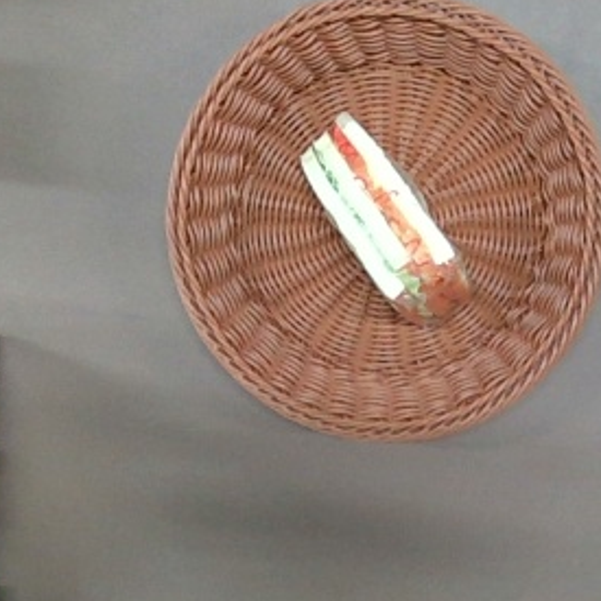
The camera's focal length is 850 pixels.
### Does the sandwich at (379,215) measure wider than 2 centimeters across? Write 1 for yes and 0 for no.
1

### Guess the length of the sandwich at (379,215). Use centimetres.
About 14.8 centimeters.

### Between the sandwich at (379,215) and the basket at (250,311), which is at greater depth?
The basket.

